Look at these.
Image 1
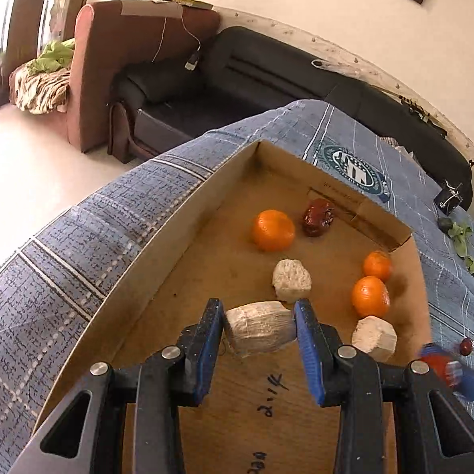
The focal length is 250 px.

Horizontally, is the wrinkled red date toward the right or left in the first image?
right

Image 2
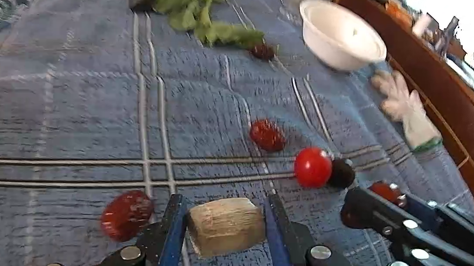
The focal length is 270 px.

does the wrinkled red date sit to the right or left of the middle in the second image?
left

